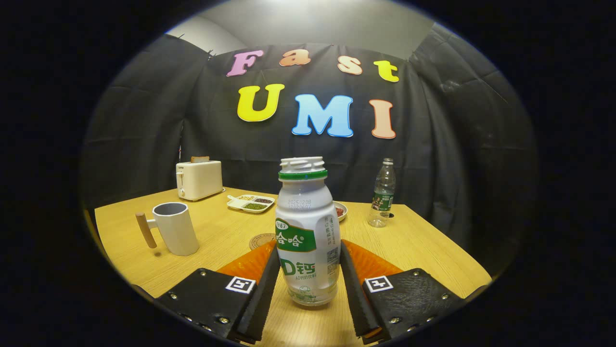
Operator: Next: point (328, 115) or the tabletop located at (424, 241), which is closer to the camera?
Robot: tabletop located at (424, 241)
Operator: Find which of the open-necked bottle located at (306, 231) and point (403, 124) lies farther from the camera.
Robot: point (403, 124)
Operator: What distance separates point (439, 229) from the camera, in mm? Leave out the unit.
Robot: 548
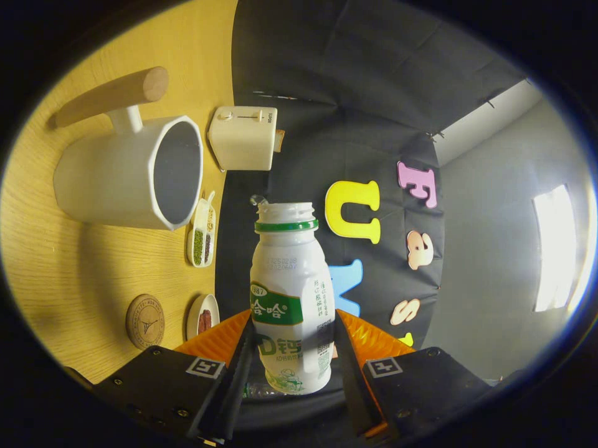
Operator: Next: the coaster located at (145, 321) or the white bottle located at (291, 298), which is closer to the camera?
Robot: white bottle
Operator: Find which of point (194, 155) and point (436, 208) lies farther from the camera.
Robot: point (436, 208)
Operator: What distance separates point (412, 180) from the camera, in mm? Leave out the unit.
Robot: 1074
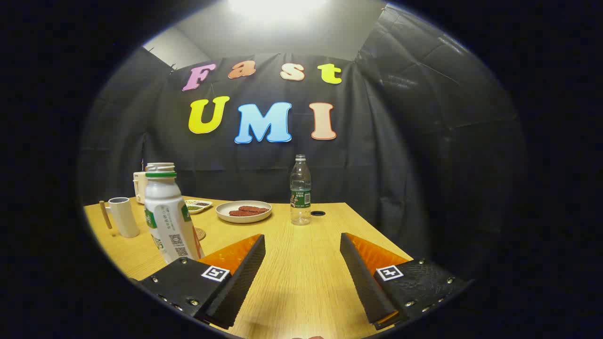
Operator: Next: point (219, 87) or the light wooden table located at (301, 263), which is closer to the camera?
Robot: light wooden table located at (301, 263)
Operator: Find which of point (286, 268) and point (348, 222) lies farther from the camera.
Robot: point (348, 222)
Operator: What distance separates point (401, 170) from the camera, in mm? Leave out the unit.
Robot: 627
